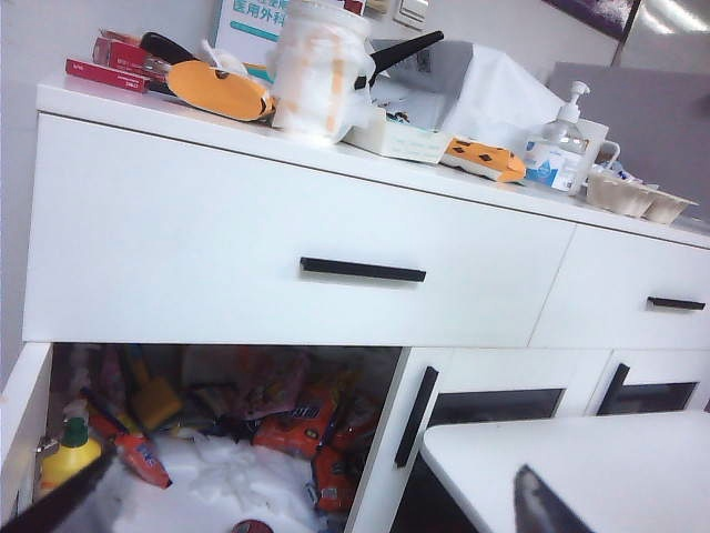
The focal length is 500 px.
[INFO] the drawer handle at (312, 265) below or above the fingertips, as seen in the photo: Above.
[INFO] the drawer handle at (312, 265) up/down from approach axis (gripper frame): 15.8 cm down.
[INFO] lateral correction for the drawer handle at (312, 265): Left.
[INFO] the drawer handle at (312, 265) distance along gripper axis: 36.7 cm.
